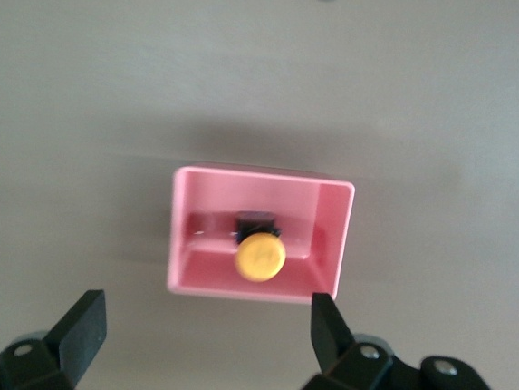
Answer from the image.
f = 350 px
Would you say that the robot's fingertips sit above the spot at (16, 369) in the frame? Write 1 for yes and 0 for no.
1.

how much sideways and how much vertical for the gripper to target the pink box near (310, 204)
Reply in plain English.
Aligning the claw with the pink box in the end effector's frame takes 9 cm right and 1 cm up.

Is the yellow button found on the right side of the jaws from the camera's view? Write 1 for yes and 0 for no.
1

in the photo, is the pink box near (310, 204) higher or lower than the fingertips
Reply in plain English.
In the photo, the pink box near (310, 204) appears higher than the fingertips.

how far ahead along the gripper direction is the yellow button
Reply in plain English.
Only counting the approach direction, the yellow button is forward of the fingertip plane by 12 cm.

